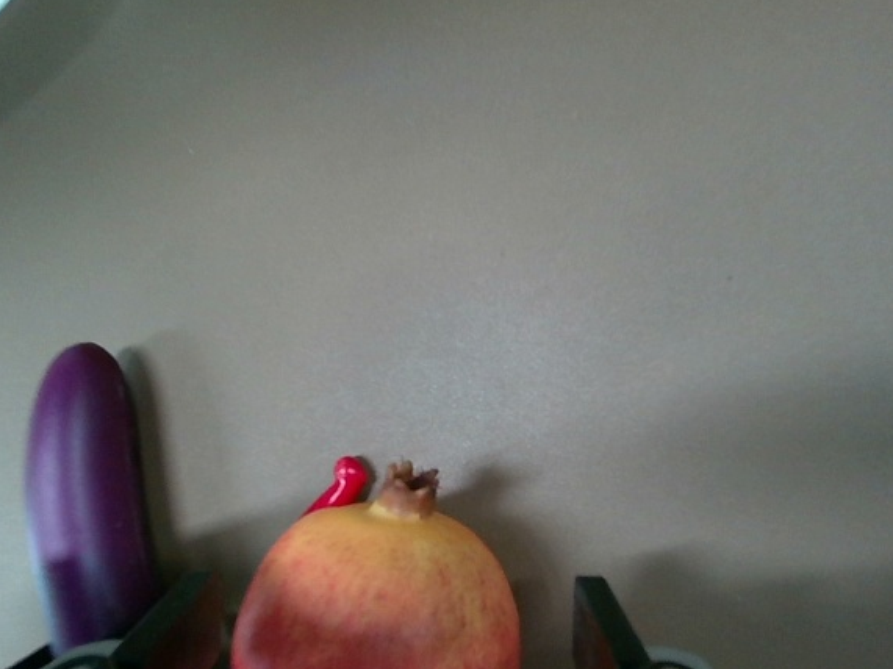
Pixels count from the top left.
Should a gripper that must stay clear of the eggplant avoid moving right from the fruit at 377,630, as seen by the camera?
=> no
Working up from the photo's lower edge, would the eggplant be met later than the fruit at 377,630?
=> yes
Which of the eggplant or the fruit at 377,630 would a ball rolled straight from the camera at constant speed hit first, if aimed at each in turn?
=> the fruit
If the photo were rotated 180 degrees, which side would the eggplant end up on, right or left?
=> right
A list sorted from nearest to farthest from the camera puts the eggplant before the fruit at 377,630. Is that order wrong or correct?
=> wrong
